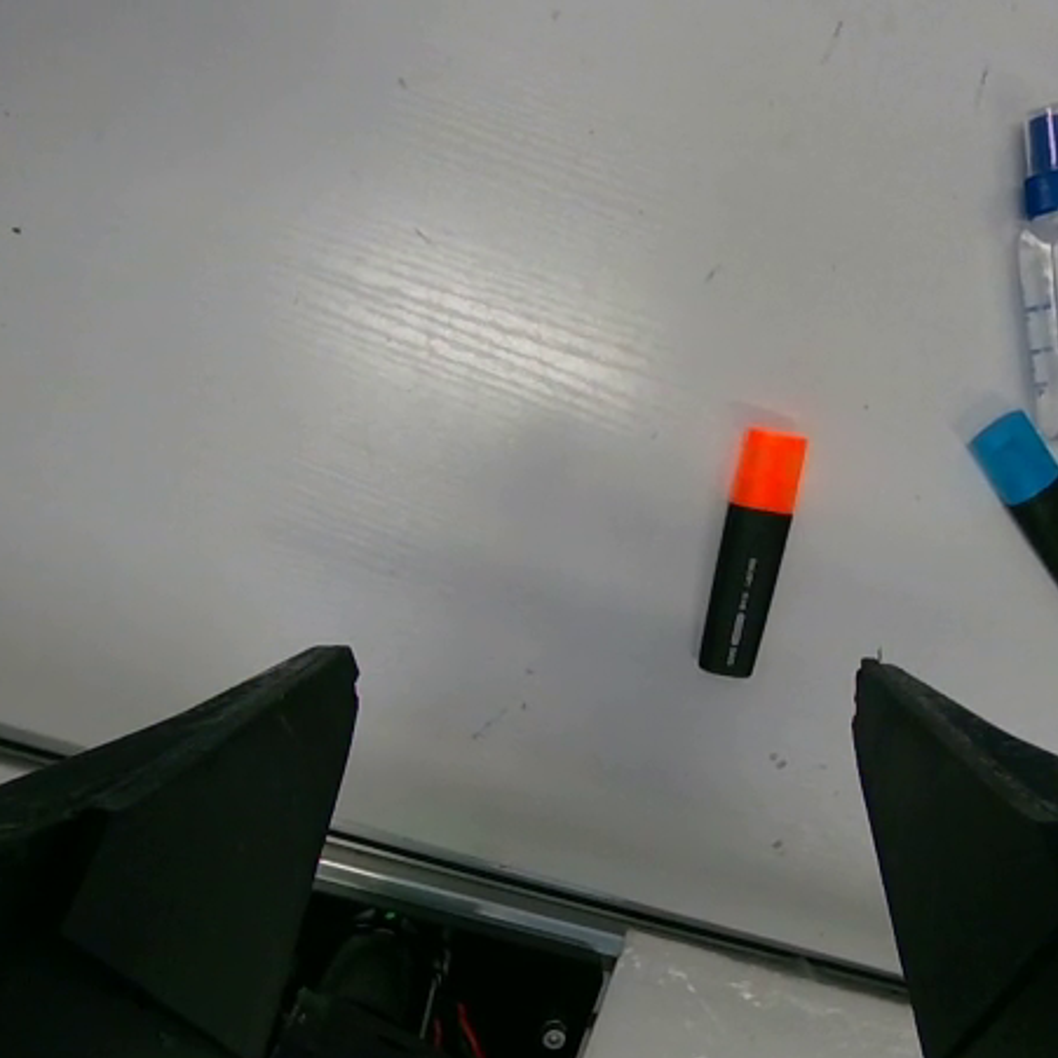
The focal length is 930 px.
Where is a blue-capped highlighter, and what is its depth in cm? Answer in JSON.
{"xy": [1014, 456], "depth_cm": 38.7}
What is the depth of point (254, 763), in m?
0.111
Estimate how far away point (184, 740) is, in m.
0.101
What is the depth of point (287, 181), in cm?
35.8
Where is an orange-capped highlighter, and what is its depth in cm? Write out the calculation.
Position in the image: (758, 521)
Edges: (722, 673), (778, 433)
Size in pixels = √((778 - 722)² + (673 - 433)²) = 246 px
Physical size ≈ 10.3 cm
Depth = focal length · physical size / size in pixels = 930 · 10.3 / 246 = 38.9 cm
